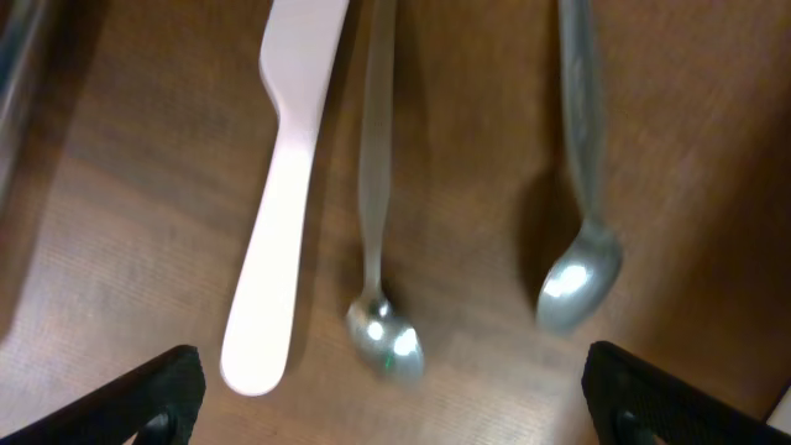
Operator: How far the fingers are from the small silver metal spoon at <583, 273> (millimeters)? A rough figure will do.
Robot: 70
